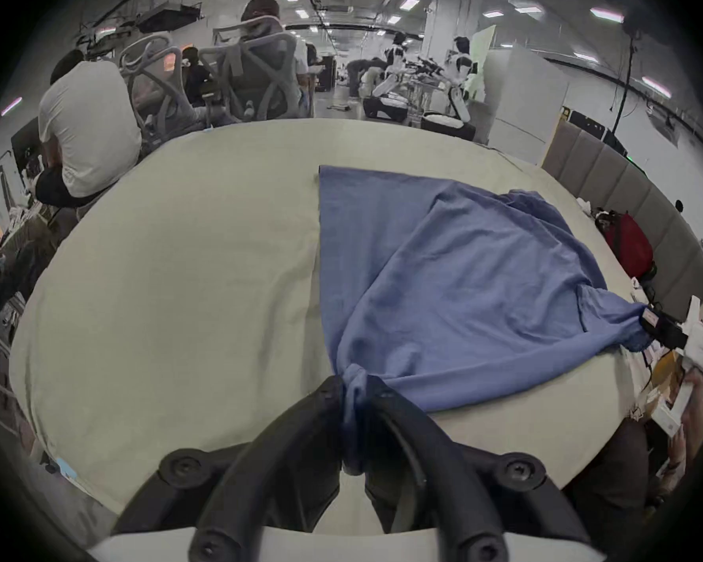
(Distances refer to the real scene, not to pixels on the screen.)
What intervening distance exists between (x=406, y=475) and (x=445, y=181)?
1.654ft

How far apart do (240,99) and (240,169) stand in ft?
3.03

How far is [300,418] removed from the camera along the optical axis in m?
0.07

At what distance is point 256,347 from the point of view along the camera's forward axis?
196 mm

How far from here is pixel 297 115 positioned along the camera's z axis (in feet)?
3.66

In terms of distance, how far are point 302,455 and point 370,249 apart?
248 mm

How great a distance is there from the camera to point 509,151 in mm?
2371

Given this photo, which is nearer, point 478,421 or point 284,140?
point 478,421

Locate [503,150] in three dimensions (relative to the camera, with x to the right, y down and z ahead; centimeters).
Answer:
(216.2, -187.1, 238.4)

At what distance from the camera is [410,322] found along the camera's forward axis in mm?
227

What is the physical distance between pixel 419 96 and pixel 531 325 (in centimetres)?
429.5

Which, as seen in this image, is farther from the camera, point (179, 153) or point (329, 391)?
point (179, 153)

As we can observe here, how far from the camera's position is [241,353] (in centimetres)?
19.0

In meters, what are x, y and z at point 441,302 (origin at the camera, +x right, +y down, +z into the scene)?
(0.103, 0.025, 0.243)

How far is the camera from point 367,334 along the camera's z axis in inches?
8.15

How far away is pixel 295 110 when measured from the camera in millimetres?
1077

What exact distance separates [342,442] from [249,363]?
13.6 cm

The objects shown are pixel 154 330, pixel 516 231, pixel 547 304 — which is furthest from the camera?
pixel 516 231

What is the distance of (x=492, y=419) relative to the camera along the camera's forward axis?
0.550 feet

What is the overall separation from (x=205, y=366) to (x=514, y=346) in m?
0.33

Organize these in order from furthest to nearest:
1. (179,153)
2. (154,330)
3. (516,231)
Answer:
(179,153), (516,231), (154,330)

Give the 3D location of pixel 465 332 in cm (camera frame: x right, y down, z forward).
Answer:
(12.5, 5.7, 22.2)
